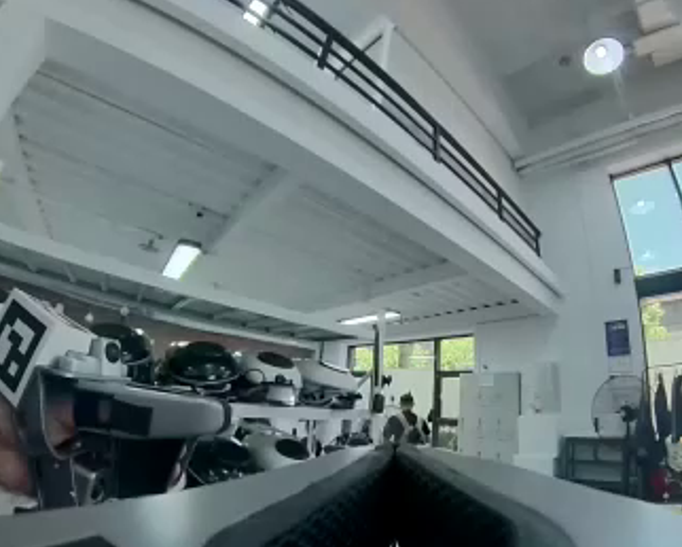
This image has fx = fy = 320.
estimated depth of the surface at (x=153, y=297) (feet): 5.1
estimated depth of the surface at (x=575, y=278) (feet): 12.2
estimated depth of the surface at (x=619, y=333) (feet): 10.0
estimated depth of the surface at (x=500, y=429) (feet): 11.5
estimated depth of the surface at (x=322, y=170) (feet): 5.8
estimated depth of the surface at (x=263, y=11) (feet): 7.5
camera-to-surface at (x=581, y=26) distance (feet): 9.7
